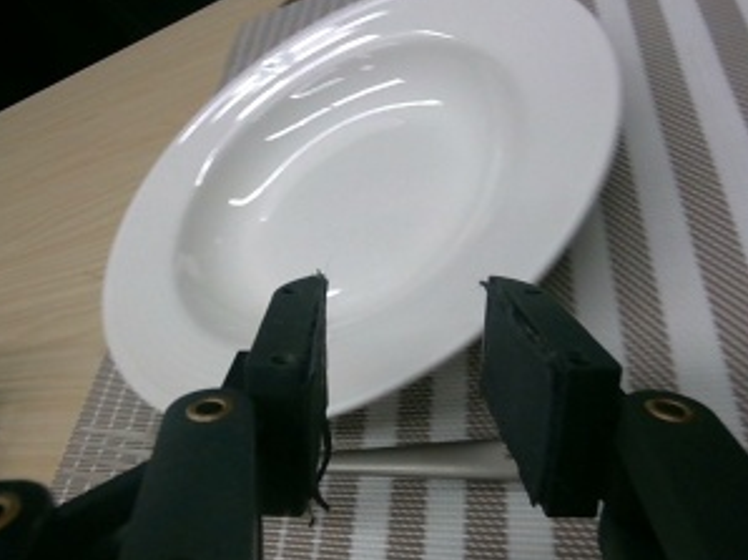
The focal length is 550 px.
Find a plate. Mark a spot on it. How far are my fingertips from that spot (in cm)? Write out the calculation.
Where the fingertips would meet: at (401, 315), depth ≈ 11.2 cm
Plate: at (390, 164), depth ≈ 23.7 cm
Forward = object depth - fingertip depth = 23.7 - 11.2 = 12.5 cm
Right of the fingertips ≈ 0.5 cm
Down from the fingertips ≈ -5.8 cm
Straight-line distance = sqrt(forward^2 + right^2 + down^2) = sqrt(12.5^2 + 0.5^2 + (-5.8)^2) = 13.8 cm
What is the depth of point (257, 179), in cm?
26.7
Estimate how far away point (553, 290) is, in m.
0.17
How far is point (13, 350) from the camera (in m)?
0.32
